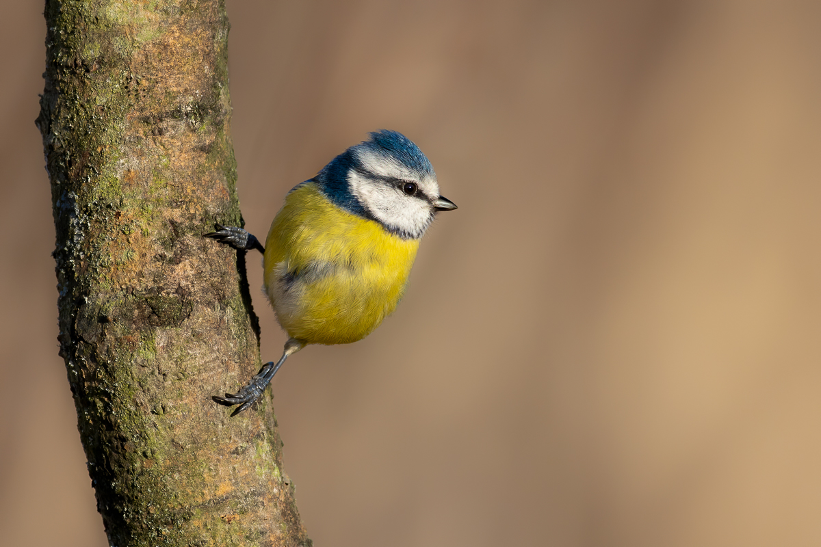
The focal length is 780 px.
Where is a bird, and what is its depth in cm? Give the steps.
Location: (342, 247)
Edges: (231, 415), (414, 144)
Size in the image = sqrt((414 - 231)**2 + (415 - 144)**2) = 327 px
Physical size ~ 9.5 cm
Distance = focal length * physical size / size in the image = 780 * 9.5 / 327 = 22.7 cm
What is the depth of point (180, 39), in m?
0.175
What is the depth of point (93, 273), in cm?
16.7
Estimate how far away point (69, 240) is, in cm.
17.0
